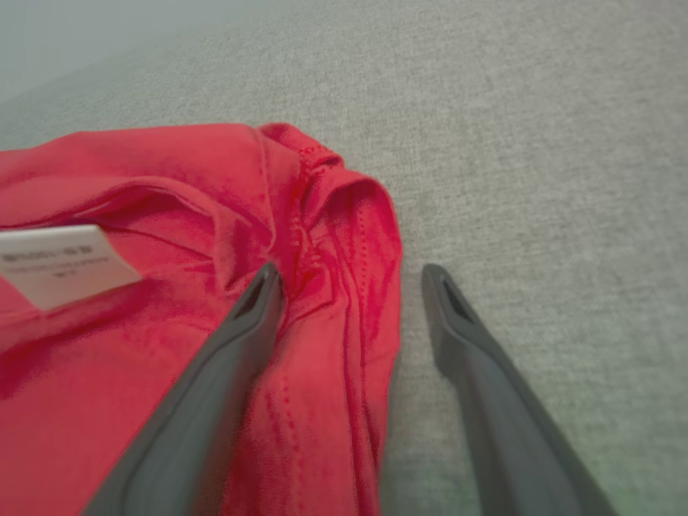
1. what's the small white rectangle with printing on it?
a fabric label or tag
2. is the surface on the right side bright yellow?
no, it's grey
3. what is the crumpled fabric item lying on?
It's lying on a plain, fabric-like surface.
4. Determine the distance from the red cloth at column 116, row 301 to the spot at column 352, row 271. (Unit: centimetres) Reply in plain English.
Somewhere around 7.9 cm.
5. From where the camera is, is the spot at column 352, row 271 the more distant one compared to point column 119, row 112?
no
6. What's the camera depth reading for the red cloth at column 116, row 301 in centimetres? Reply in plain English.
About 11.6 cm from the camera.
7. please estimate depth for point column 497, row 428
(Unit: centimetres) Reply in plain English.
Somewhere near 6.1 cm.
